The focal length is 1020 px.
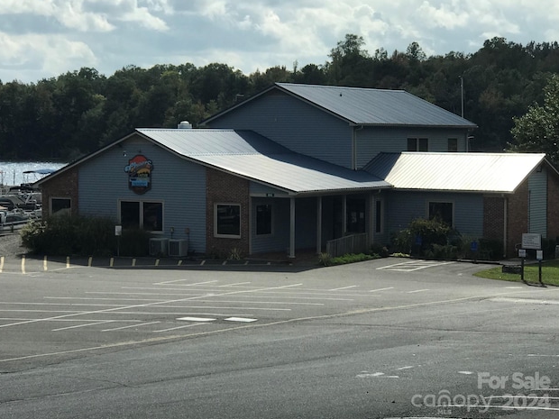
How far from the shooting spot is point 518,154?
4772 centimetres

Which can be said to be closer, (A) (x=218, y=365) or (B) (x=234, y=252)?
(A) (x=218, y=365)

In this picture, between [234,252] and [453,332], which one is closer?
[453,332]

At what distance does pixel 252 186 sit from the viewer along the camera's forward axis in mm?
42596

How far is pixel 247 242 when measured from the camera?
141ft

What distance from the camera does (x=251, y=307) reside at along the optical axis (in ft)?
93.8

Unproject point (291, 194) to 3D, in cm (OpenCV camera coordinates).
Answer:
(49, -61, 4081)

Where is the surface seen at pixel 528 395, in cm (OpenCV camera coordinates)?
(378, 282, 1548)

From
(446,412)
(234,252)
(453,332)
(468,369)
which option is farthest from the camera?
(234,252)

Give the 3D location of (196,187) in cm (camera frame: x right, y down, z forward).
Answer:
(-363, -94, 4442)

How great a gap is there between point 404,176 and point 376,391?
3218 centimetres

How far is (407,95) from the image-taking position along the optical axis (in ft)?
205

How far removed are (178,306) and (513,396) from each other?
15.1 metres

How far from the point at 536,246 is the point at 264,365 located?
65.4 feet

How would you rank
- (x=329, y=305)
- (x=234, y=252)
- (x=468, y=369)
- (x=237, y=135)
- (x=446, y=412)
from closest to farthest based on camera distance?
(x=446, y=412)
(x=468, y=369)
(x=329, y=305)
(x=234, y=252)
(x=237, y=135)

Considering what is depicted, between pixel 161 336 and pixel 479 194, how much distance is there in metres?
23.3

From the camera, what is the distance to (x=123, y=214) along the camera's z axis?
46.7 meters

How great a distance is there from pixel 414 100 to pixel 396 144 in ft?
31.7

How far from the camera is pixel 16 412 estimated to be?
51.1 ft

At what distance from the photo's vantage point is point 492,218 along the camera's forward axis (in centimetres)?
4376

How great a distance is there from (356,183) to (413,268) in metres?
6.95

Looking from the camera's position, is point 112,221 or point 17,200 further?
point 17,200

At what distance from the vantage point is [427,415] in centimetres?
1448
